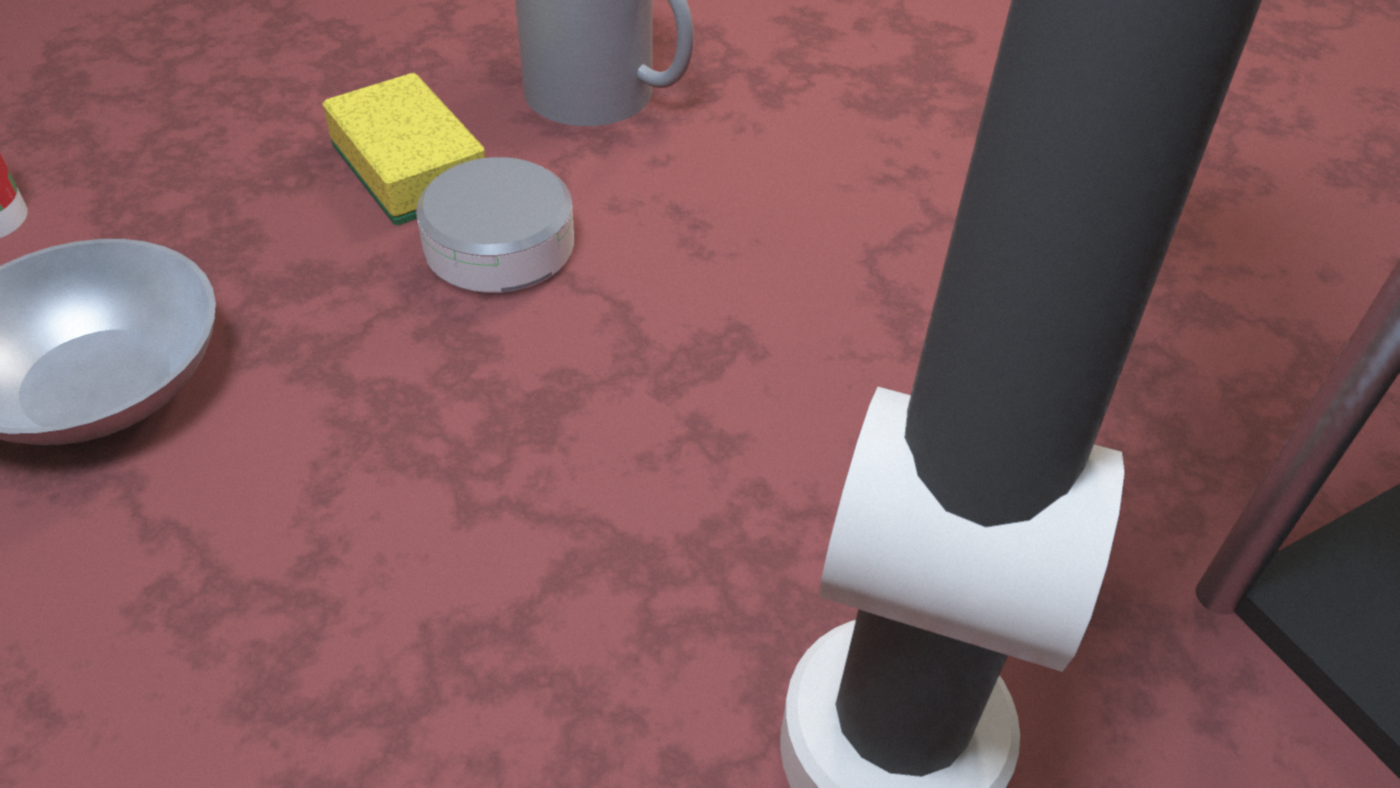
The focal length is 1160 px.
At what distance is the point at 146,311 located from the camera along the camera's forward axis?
607 millimetres

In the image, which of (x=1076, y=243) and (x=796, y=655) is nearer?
(x=1076, y=243)

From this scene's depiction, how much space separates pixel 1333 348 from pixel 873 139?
0.969 ft

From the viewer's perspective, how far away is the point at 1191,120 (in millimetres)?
255

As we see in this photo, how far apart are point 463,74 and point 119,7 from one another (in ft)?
0.869

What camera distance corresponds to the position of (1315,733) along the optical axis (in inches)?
18.79

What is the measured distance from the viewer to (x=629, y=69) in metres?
0.733

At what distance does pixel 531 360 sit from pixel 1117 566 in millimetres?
304

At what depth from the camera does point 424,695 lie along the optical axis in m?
0.476

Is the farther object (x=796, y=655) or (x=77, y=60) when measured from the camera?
(x=77, y=60)

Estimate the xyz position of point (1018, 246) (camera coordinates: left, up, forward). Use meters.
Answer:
(-0.075, 0.035, 0.276)

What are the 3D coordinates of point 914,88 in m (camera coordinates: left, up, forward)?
(-0.146, 0.208, 0.792)

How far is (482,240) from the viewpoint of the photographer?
617 mm

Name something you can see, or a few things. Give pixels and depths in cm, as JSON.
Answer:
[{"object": "sponge", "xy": [398, 141], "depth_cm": 67.7}, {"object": "bowl", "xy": [97, 337], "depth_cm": 60.2}]

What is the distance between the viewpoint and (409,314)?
627 millimetres

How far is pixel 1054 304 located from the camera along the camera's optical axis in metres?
0.279

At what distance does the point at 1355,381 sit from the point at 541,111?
512 mm
